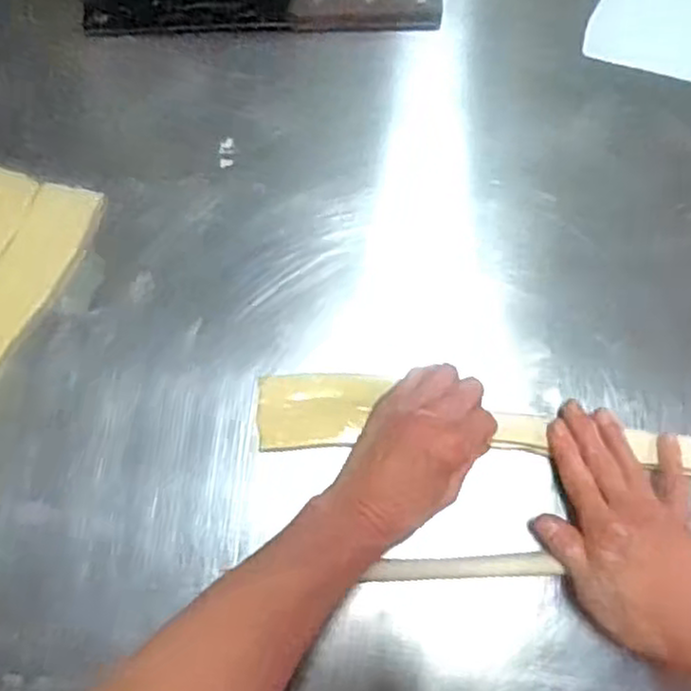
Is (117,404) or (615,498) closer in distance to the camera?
(615,498)

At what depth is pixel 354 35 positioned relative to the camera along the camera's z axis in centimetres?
60.9

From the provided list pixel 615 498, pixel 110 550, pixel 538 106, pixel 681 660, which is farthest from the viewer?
pixel 538 106

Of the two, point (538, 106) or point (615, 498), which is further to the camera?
point (538, 106)

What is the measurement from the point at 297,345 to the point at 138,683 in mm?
293

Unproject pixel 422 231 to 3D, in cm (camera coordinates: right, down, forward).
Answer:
(6.0, -8.9, 58.0)

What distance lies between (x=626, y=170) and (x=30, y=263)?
0.459 meters

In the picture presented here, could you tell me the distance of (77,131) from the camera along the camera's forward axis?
0.607 meters

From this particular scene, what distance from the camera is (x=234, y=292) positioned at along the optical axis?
559 millimetres

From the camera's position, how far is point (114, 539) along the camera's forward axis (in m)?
0.521

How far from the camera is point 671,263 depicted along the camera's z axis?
55.6 cm

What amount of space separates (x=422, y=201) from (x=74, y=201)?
0.878 ft

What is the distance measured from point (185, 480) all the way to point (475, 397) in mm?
215

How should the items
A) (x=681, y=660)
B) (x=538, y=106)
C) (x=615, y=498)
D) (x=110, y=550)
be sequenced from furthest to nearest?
1. (x=538, y=106)
2. (x=110, y=550)
3. (x=615, y=498)
4. (x=681, y=660)

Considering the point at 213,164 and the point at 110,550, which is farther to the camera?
the point at 213,164

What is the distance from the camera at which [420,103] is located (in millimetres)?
591

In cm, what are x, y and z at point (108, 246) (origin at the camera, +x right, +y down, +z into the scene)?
(-17.9, -7.4, 57.8)

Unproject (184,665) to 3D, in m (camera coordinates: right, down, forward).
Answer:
(-0.068, 0.136, 0.314)

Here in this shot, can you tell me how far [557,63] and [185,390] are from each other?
38.2 centimetres

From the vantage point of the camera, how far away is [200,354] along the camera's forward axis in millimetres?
550

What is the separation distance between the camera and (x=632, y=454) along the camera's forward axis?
490 millimetres

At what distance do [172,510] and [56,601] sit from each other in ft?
0.313

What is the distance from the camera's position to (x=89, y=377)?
0.555 meters
